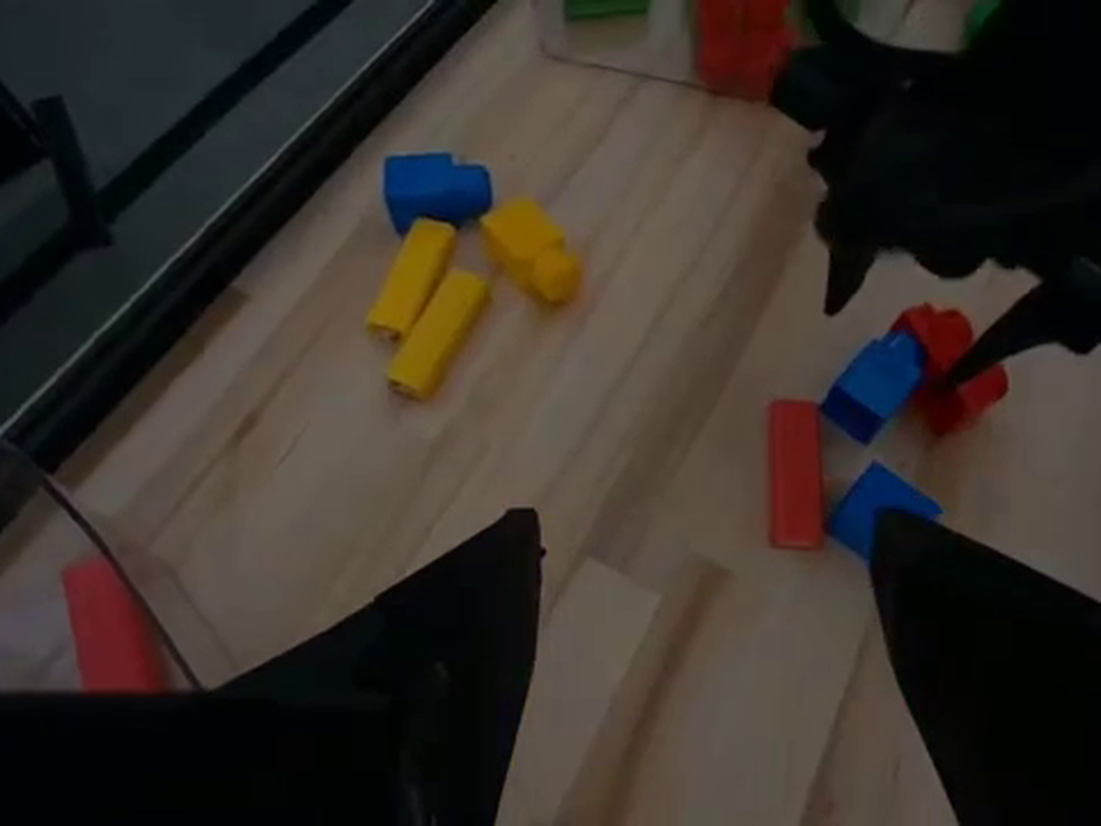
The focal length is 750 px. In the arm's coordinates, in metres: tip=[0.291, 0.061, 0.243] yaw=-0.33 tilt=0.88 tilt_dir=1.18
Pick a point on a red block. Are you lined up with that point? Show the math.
Red block: at (794, 439)
Spot straight below the gripper: (634, 748)
Gap right in the picture ≈ 0.078 m
Gap up in the picture ≈ 0.142 m
Picture right, in the arm's axes = (cos(yaw), sin(yaw)) = (cos(-0.33), sin(-0.33)) = (0.946, -0.324)
Picture up, in the arm's axes = (-sin(yaw), cos(yaw)) = (0.324, 0.946)
Move = gap right × picture right + gap up × picture up = 0.078 × (0.946, -0.324) + 0.142 × (0.324, 0.946) = (0.120, 0.109) m
New position = tip + move = (0.291, 0.061) + (0.120, 0.109) = (0.411, 0.170) m
Distance to move = √(0.120² + 0.109²) = 0.162 m
Lined up (within 0.02 m)? 0.162 ≥ 0.02, so no
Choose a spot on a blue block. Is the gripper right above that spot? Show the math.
Blue block: at (870, 391)
Spot straight below the gripper: (634, 748)
Gap right in the picture ≈ 0.113 m
Gap up in the picture ≈ 0.159 m
Picture right, in the arm's axes = (cos(yaw), sin(yaw)) = (cos(-0.33), sin(-0.33)) = (0.946, -0.324)
Picture up, in the arm's axes = (-sin(yaw), cos(yaw)) = (0.324, 0.946)
Move = gap right × picture right + gap up × picture up = 0.113 × (0.946, -0.324) + 0.159 × (0.324, 0.946) = (0.158, 0.114) m
New position = tip + move = (0.291, 0.061) + (0.158, 0.114) = (0.449, 0.175) m
Distance to move = √(0.158² + 0.114²) = 0.195 m
Lined up (within 0.02 m)? 0.195 ≥ 0.02, so no
